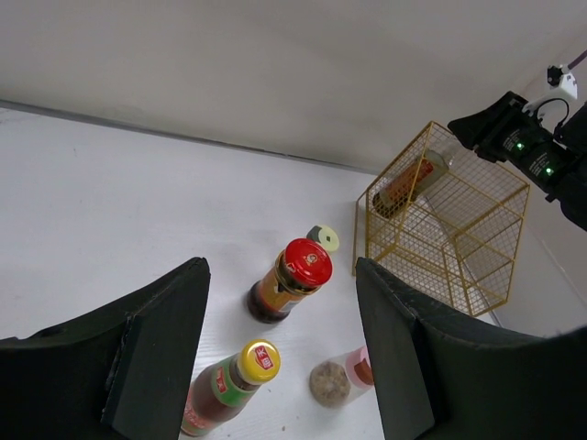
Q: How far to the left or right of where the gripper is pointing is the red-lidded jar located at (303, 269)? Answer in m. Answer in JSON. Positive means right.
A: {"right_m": 0.015}
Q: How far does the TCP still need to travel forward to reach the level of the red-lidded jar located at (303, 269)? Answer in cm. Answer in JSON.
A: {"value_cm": 14.4}
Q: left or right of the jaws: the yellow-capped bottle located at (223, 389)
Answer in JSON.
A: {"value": "left"}
